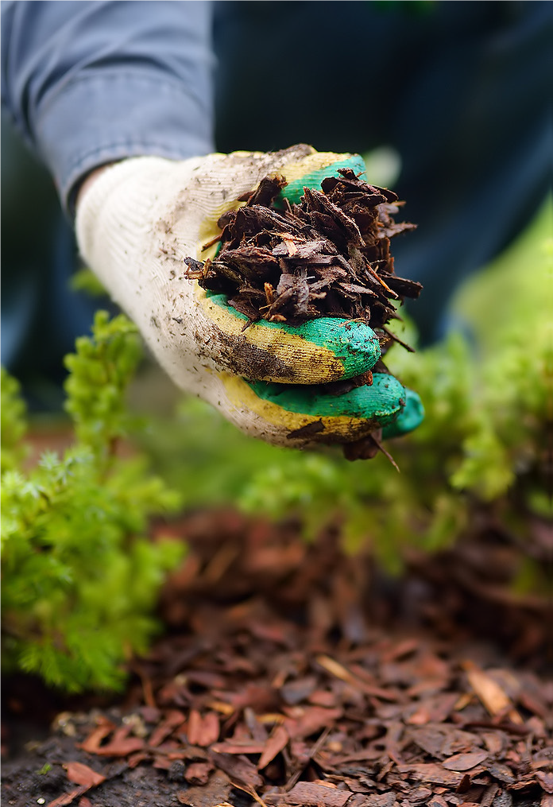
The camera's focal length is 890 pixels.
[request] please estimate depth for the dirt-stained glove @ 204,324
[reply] 36.7 centimeters
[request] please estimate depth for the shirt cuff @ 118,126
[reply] 45.4 centimeters
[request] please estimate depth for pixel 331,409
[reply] 36.2 centimeters
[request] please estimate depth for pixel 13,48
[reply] 48.5 centimeters
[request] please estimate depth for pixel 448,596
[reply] 57.4 centimeters
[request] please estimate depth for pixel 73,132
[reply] 45.6 centimeters
